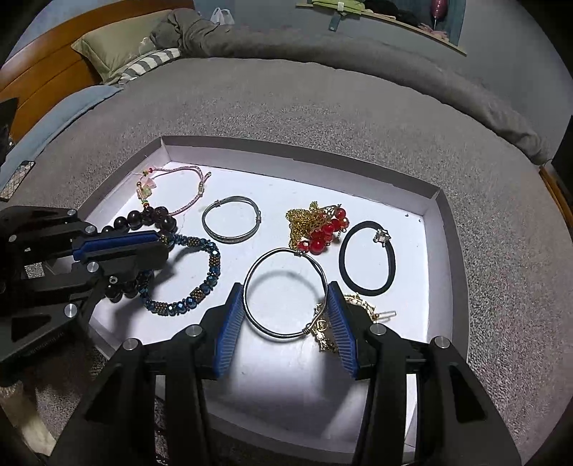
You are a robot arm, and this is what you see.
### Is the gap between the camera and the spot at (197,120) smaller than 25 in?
Yep.

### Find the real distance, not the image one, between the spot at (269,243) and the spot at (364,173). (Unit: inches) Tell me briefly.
4 in or so.

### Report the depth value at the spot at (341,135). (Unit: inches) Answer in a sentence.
I'd say 10 in.

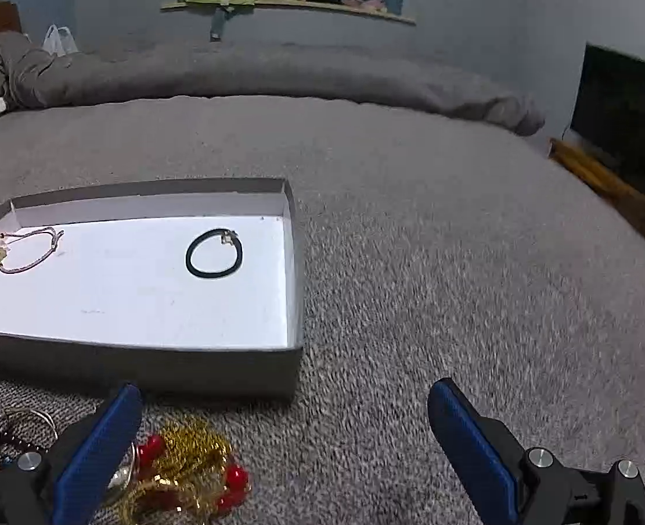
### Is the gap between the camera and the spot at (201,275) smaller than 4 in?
Nope.

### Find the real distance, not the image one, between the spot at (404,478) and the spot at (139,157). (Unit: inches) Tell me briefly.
19 in or so.

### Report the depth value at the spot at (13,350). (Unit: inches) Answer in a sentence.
I'd say 5 in.

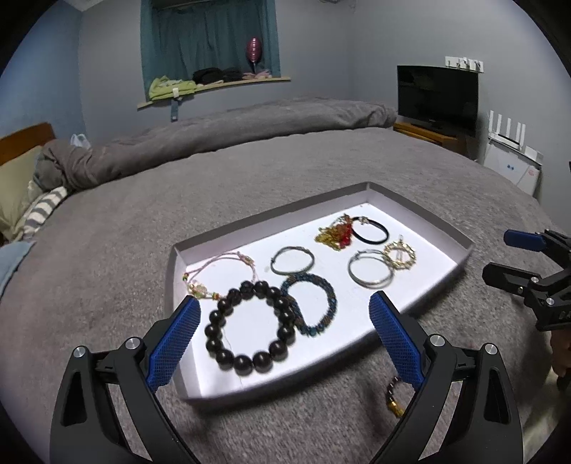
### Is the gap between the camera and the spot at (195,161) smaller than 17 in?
Nope.

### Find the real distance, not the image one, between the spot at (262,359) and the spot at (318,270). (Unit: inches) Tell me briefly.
5 in or so.

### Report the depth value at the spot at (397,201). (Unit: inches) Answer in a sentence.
I'd say 11 in.

